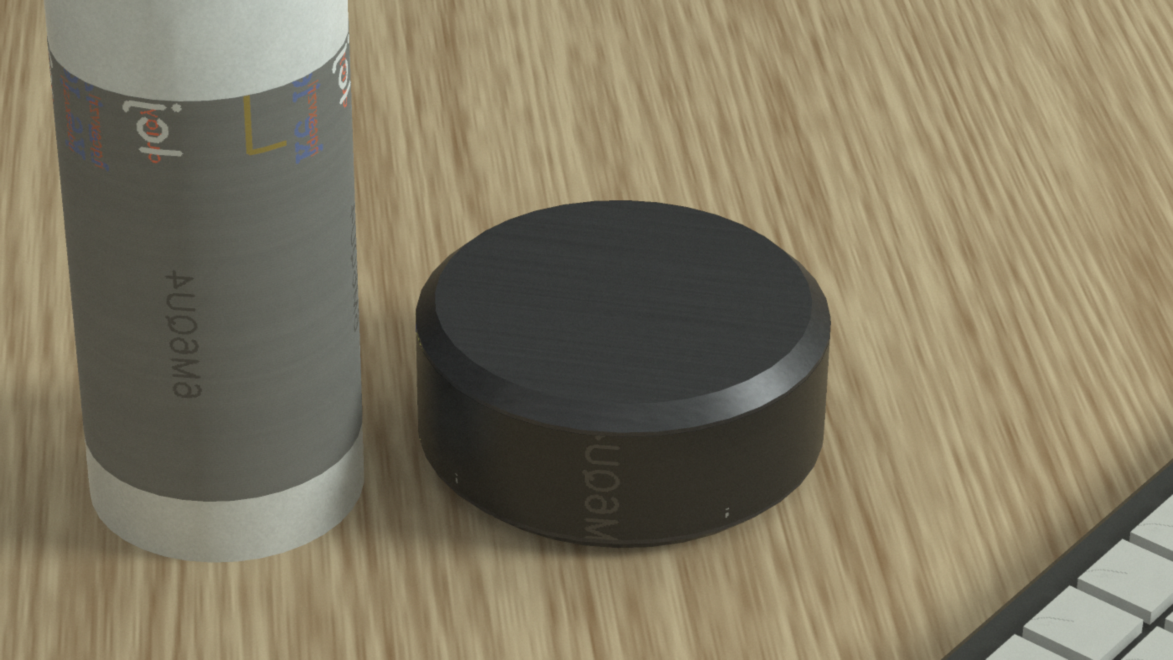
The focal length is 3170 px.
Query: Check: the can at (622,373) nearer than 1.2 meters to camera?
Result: Yes
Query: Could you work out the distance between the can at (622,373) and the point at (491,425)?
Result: Roughly 0.028 meters
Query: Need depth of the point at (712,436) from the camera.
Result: Roughly 0.618 meters
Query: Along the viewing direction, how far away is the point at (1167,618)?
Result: Roughly 0.589 meters
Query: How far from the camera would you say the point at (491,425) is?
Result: Roughly 0.623 meters
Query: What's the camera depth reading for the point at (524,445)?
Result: Roughly 0.621 meters
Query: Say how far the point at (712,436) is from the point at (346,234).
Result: Roughly 0.081 meters
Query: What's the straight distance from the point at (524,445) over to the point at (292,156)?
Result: Roughly 0.077 meters
